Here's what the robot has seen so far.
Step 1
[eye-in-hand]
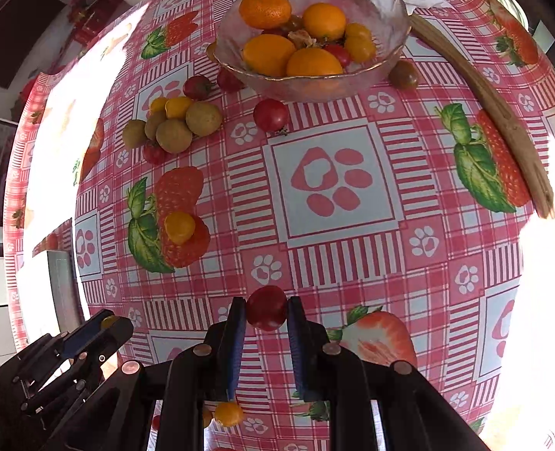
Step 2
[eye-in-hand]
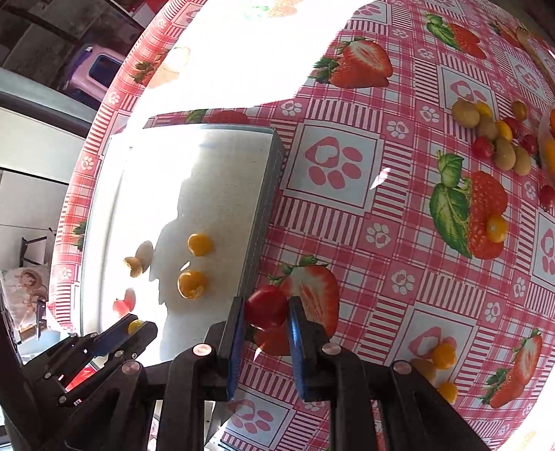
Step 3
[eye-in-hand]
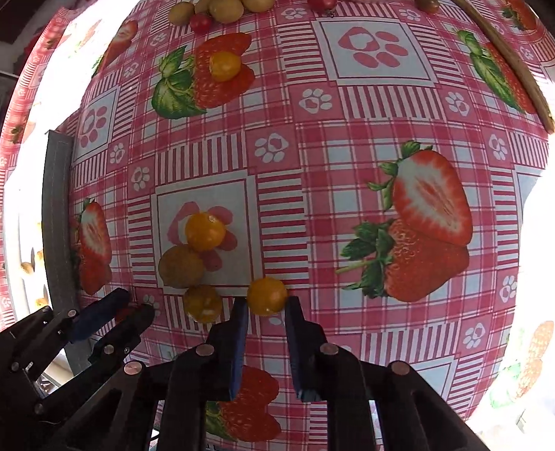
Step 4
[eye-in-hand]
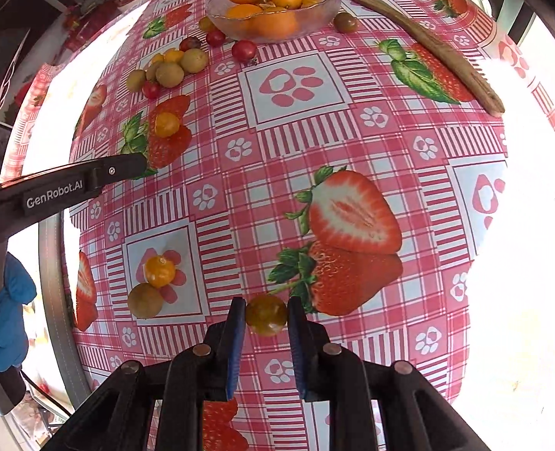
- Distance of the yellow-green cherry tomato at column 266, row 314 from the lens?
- about 110mm
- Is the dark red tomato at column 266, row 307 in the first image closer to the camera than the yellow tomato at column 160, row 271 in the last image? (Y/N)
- Y
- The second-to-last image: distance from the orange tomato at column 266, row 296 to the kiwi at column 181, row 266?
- about 49mm
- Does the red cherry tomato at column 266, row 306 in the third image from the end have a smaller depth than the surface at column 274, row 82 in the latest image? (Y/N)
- Y
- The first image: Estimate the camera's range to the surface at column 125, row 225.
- about 178mm
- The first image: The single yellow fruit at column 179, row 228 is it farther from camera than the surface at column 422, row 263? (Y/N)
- Y
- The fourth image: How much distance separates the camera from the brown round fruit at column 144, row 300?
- about 135mm
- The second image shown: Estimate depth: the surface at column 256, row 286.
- about 188mm
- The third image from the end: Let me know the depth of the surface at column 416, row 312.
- about 151mm
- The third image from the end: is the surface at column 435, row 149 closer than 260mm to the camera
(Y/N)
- Y
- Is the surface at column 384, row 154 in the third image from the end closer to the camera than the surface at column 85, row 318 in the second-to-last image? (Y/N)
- N
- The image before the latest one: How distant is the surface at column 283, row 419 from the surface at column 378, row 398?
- about 103mm
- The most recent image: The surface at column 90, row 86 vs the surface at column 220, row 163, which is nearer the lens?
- the surface at column 220, row 163
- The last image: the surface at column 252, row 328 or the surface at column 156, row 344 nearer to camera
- the surface at column 252, row 328
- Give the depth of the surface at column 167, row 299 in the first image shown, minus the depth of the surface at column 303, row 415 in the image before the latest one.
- 38mm
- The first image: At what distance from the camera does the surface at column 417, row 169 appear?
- about 125mm
